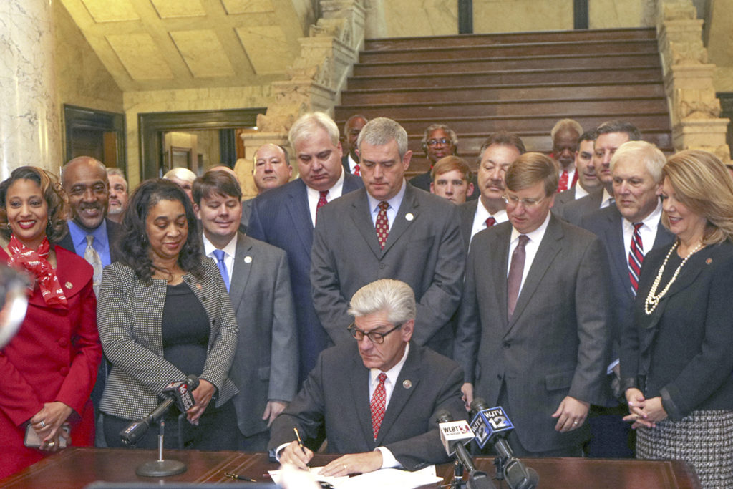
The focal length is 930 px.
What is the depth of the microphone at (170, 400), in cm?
316.8
